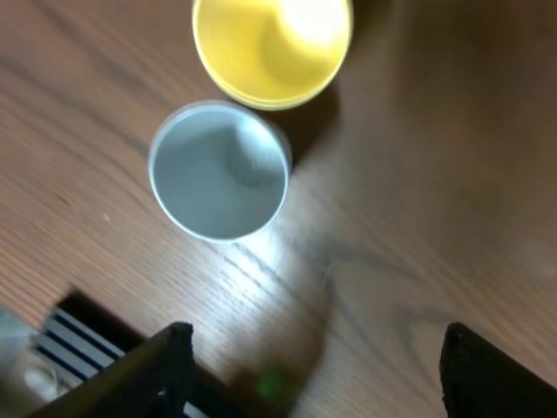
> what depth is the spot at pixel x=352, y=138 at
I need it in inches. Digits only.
10.7
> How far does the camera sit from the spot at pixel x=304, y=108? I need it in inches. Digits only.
10.7
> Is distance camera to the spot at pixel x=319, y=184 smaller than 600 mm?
Yes.
